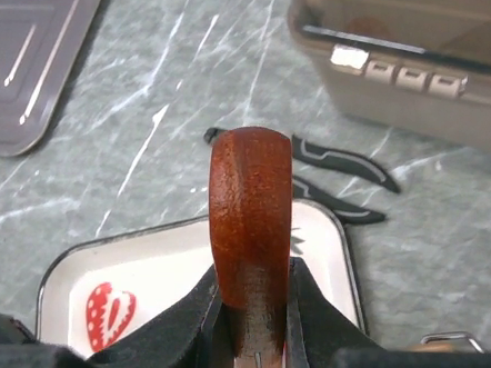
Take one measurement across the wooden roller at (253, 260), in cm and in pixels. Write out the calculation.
Real size: about 1.4 cm
Opposite edges: (213, 260), (288, 260)
Apparent size = 288 - 213 = 75 px
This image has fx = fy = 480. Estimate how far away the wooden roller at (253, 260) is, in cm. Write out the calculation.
Depth = focal length * real size / apparent size = 480 * 1.4 / 75 = 9.0 cm
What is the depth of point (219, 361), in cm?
9.2
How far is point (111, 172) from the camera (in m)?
0.46
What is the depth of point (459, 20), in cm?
25.6
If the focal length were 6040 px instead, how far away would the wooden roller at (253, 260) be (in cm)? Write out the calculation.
Depth = focal length * real size / apparent size = 6040 * 1.4 / 75 = 112.7 cm
